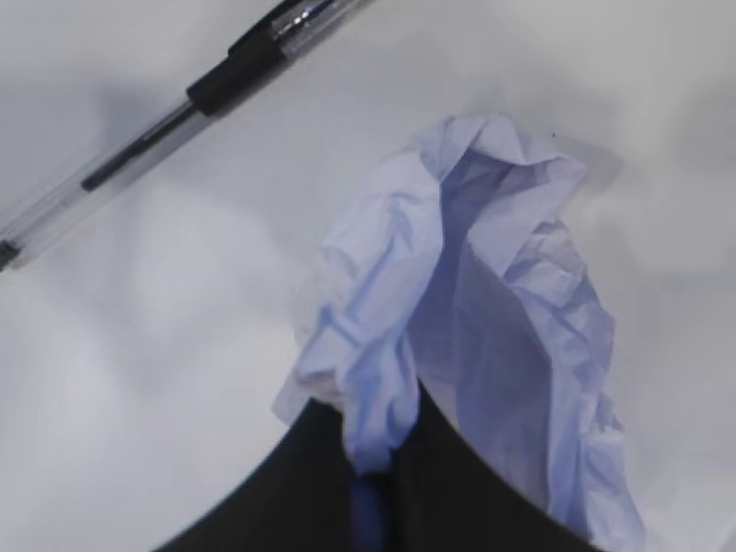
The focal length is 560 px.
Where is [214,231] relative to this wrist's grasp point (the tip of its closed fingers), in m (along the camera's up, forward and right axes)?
(0.033, 0.060, -0.049)

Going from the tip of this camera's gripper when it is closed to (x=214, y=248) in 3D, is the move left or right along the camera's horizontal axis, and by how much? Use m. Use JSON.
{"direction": "left", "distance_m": 0.049}

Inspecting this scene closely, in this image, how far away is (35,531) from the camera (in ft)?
0.652

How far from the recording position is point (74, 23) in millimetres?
177

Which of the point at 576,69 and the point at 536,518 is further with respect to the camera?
the point at 576,69

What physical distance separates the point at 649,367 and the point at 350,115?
0.121m

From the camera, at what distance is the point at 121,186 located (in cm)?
18.2

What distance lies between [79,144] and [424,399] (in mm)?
145

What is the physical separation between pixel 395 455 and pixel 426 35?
131mm

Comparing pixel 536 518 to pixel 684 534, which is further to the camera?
pixel 684 534

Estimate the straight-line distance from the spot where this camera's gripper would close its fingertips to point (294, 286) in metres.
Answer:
0.067

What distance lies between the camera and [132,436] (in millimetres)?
192

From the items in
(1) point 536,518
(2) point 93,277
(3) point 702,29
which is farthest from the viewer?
(2) point 93,277

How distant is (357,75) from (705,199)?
111 millimetres

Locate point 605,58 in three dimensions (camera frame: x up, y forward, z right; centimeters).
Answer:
(5.8, 16.8, 6.9)

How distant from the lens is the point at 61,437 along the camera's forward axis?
0.194 metres

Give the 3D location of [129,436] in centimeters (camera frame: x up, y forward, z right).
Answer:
(-6.1, 19.2, -8.1)

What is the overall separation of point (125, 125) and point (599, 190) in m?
0.148

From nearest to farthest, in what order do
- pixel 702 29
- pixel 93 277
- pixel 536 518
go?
pixel 536 518
pixel 702 29
pixel 93 277

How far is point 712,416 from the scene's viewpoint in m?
0.177

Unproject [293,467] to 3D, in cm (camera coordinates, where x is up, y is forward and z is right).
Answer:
(-2.9, 7.7, -1.0)

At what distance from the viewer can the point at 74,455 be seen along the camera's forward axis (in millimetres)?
194

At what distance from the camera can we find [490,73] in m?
0.170

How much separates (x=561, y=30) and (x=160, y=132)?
125 millimetres

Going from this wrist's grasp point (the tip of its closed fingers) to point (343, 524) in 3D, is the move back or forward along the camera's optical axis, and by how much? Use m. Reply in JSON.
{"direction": "back", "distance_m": 0.056}

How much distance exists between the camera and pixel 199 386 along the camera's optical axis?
18.8 cm
